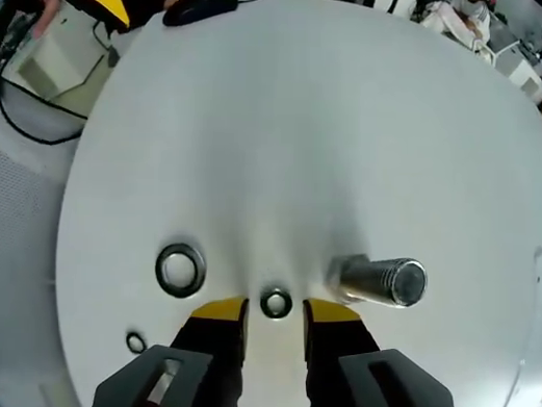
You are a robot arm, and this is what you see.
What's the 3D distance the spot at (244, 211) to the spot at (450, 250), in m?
Around 0.164 metres, point to point.
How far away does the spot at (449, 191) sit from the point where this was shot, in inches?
Its depth is about 5.7 inches.
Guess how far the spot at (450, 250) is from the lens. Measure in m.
Estimated at 0.130 metres.
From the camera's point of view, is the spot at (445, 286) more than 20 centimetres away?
No
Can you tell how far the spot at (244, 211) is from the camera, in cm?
Close to 13.8 centimetres.
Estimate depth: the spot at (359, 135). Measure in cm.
Estimated at 15.6 centimetres.
